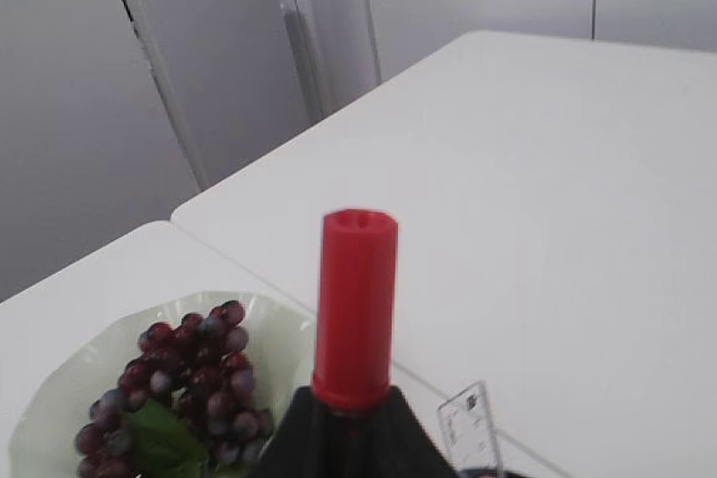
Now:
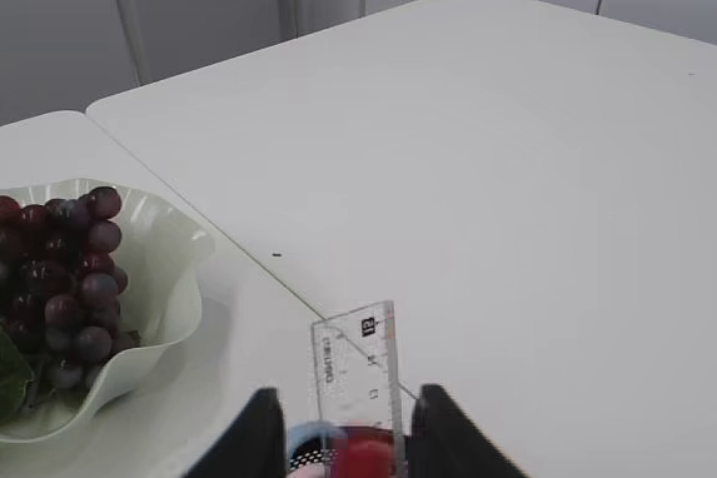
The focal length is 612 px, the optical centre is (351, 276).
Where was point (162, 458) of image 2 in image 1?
out of view
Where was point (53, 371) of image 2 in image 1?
[218, 452]
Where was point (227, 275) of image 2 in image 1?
hidden
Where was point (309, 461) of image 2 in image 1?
out of view
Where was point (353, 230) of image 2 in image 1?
[421, 294]
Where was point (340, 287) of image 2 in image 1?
[421, 346]
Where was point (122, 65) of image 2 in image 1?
[178, 160]
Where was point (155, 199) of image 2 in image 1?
[263, 299]
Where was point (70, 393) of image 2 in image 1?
[231, 467]
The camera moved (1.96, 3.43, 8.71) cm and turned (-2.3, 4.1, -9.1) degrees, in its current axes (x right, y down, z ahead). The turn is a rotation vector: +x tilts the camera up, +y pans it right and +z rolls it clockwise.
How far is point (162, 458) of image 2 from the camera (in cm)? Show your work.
Same point in image 1: out of view, so can't triangulate
Depth ~ 30.7 cm
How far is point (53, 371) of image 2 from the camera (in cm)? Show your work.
Same point in image 1: (218, 452)
Lens distortion: small
Corrected for the turn = (218, 452) rotated by (2.3, -4.1, 9.1) degrees = (148, 402)
Disparity in x = 148 - 53 = 95 px
Pixels from centre = 148 - 351 = -203 px
Depth = (focal length * move right - pixels from centre * move ahead) / disparity = (612 * 1.96 - (-203) * 8.71) / 95 = (1199.52 - (-1768.13)) / 95 = 2967.65 / 95 = 31.2 cm
